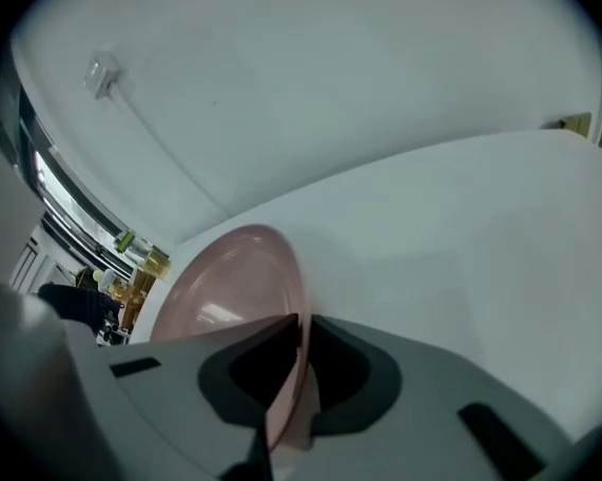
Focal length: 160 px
The point at <235, 185> has a depth from the camera of 35.8 centimetres.
The Euclidean distance from the point at <422, 219> to the point at <188, 181> measures 47.9 centimetres.
Taking depth into account, the point at <235, 185> and the point at <358, 112> are 31.0 centimetres apart.
Of the point at <211, 148> and the point at <188, 181>, the lower depth value goes to the point at <211, 148>.
In this image, the depth of the point at <422, 219> is roughly 13.0 centimetres.
